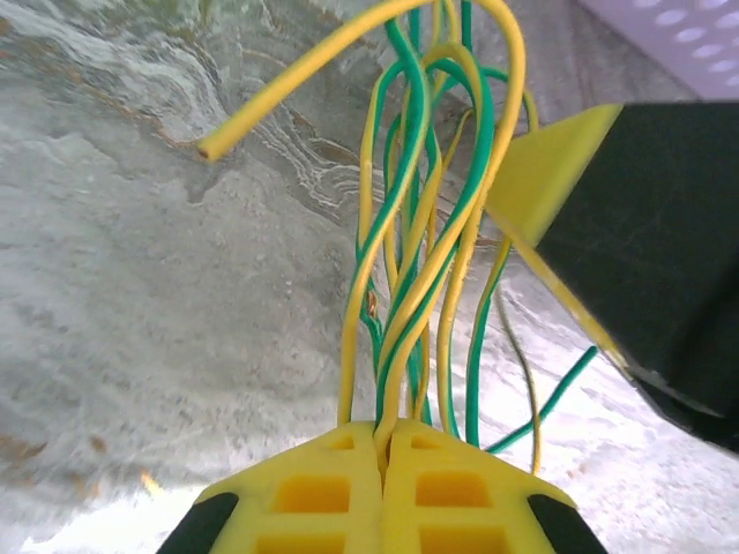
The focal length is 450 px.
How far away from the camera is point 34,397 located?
0.099 meters

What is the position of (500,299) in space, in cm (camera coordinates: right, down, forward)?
(4.6, 0.8, 16.7)

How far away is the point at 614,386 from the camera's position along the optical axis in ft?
0.669

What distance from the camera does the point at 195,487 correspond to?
0.116 m

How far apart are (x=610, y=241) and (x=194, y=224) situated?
3.77 inches

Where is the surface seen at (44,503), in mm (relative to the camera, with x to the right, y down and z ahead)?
(-74, 51, 101)

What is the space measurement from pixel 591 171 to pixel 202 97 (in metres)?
0.094

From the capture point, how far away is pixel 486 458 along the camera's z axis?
0.074 metres

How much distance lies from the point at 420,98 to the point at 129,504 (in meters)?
0.115

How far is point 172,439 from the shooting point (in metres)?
0.113

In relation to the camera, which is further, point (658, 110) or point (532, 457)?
point (532, 457)

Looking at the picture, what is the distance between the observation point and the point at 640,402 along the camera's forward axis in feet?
0.703

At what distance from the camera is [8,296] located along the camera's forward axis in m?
0.096

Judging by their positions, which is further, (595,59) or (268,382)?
(595,59)

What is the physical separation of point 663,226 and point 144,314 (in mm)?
115

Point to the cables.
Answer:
(403,266)

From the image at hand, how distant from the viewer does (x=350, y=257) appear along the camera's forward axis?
0.445 feet

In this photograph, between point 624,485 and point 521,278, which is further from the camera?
point 624,485
